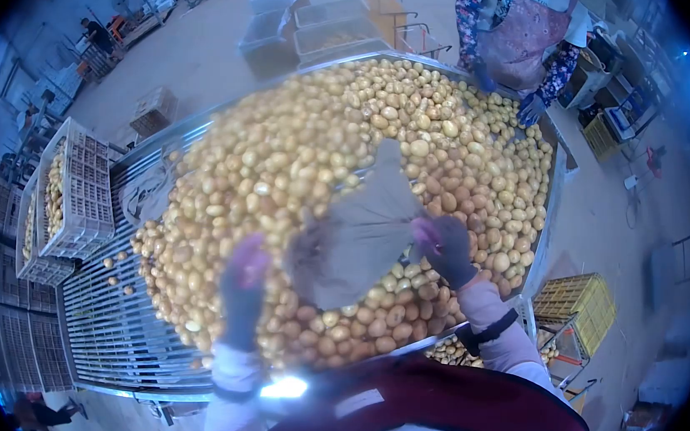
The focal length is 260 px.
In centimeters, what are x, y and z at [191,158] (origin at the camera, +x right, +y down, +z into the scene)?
(-49.8, -18.2, 70.9)

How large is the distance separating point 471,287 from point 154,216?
924mm

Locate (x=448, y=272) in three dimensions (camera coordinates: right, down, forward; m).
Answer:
(0.177, 0.098, 0.408)

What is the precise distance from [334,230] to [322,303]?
0.595 feet

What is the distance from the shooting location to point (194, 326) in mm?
569

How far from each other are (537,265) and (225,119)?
43.65 inches

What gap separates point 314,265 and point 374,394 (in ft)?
1.113

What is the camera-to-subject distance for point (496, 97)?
0.762m

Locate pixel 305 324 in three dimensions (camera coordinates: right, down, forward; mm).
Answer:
(-88, 244, 535)

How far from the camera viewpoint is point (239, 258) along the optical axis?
326 mm

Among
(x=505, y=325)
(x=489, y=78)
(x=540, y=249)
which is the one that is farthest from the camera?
(x=489, y=78)

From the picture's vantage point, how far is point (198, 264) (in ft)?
1.834

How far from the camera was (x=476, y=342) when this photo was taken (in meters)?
0.381

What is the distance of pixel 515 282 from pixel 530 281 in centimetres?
4.2

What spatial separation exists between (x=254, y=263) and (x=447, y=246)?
11.96 inches

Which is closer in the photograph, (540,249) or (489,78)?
(540,249)

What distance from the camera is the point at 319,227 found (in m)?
0.629

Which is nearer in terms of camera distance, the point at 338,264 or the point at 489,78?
the point at 338,264

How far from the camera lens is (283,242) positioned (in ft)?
2.025

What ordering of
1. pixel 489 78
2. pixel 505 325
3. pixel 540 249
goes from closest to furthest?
pixel 505 325 → pixel 540 249 → pixel 489 78

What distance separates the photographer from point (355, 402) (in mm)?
268

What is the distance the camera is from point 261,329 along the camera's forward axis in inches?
21.40
